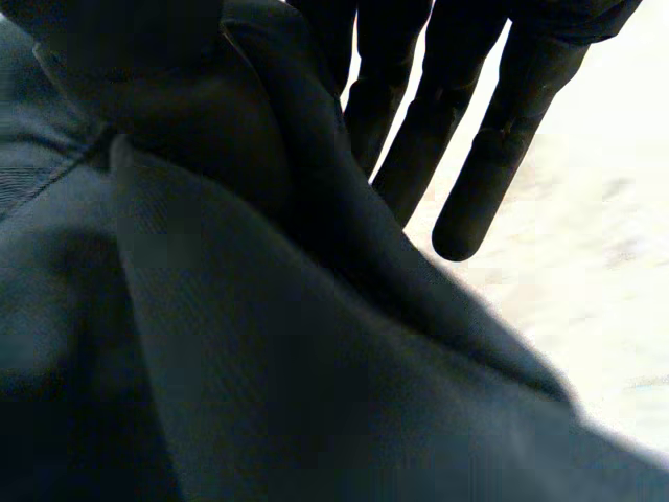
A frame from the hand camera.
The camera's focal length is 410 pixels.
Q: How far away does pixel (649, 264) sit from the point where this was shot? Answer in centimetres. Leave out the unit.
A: 52.7
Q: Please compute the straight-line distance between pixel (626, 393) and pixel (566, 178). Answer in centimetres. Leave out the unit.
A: 29.7
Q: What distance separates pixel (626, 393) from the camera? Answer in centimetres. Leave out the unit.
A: 52.5
